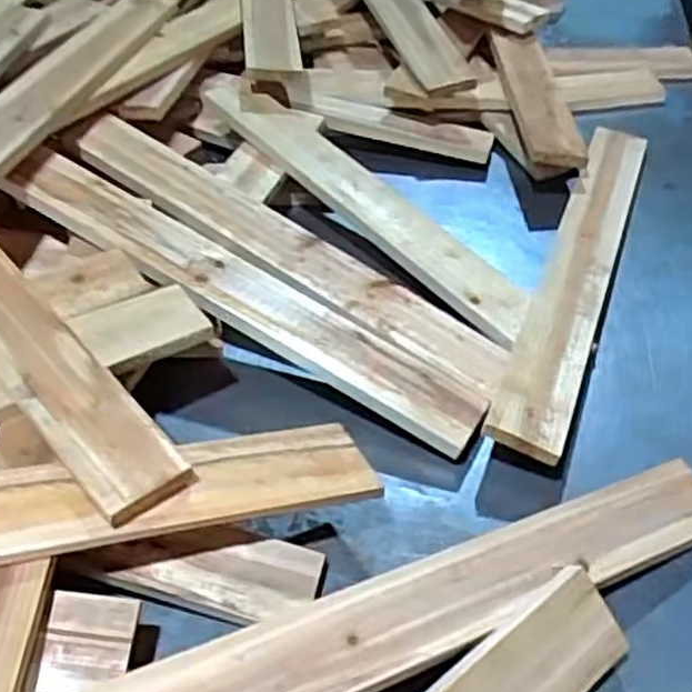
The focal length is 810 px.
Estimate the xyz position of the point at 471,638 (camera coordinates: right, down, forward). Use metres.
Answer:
(0.075, 0.174, 0.482)

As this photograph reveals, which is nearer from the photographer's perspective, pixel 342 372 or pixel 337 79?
pixel 342 372

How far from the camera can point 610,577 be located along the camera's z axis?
1.734 ft

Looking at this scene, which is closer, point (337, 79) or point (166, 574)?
point (166, 574)

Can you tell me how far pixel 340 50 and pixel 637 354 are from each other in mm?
597

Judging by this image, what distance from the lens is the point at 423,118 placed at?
940mm

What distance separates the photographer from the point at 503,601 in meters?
0.501

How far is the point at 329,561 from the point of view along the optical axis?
1.860 ft

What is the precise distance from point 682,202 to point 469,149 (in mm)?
241

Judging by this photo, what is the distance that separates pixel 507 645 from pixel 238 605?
0.568 ft

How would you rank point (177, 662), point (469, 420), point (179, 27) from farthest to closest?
point (179, 27)
point (469, 420)
point (177, 662)

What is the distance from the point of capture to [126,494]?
0.494 meters

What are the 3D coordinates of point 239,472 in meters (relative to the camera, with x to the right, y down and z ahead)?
(-0.071, 0.084, 0.539)

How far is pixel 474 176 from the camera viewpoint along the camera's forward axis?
2.991ft

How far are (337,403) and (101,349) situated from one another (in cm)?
19.2

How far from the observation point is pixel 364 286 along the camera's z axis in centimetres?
70.8

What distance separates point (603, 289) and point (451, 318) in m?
0.145

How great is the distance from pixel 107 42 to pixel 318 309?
47.2 cm

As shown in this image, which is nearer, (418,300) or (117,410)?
(117,410)

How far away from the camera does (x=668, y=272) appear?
80.6 cm

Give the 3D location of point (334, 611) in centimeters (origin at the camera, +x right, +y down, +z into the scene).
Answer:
(-0.7, 15.7, 47.9)

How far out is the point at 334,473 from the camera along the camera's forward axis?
551 mm

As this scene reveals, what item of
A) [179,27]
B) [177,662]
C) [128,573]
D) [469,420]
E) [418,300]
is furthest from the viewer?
[179,27]
